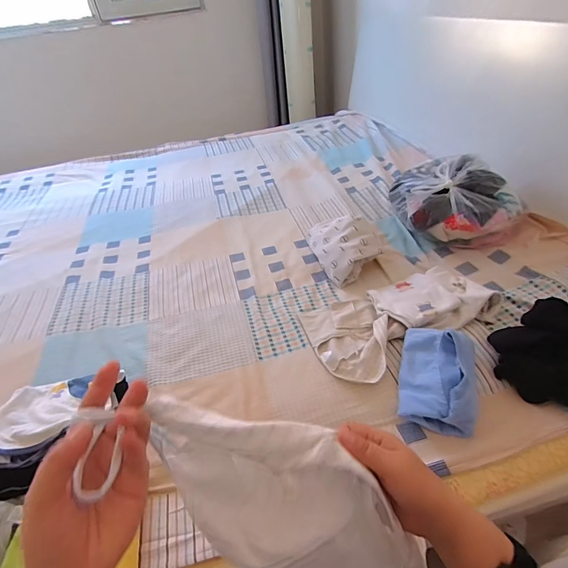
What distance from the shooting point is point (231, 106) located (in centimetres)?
237.1

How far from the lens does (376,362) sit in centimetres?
62.7

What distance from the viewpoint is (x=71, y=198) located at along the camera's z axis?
52.17 inches

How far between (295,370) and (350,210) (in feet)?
1.911

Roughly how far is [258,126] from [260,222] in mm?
1524

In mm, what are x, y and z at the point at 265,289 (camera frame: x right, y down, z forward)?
(-44, 14, 838)

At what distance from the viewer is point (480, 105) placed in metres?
1.204

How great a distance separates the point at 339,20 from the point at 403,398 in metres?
2.169

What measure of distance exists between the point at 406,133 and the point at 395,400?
46.84 inches

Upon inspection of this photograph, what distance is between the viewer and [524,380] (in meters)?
0.571

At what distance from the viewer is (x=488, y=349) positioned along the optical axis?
0.637 meters

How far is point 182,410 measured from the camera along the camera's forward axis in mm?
321

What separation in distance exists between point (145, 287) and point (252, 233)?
33.0 centimetres

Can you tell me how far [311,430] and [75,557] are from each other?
20.4 centimetres

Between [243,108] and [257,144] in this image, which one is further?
[243,108]

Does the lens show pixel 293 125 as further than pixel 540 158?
Yes

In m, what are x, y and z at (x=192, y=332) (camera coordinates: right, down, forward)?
(-0.191, 0.102, 0.751)

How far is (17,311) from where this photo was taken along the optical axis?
85.6 centimetres

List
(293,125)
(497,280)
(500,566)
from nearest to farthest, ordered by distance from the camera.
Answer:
(500,566)
(497,280)
(293,125)

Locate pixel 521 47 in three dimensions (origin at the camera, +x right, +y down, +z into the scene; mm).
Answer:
(670, -666, 1016)

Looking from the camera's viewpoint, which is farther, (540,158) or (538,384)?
(540,158)

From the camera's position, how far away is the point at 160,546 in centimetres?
47.8

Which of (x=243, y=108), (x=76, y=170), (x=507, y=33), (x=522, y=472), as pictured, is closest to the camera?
(x=522, y=472)
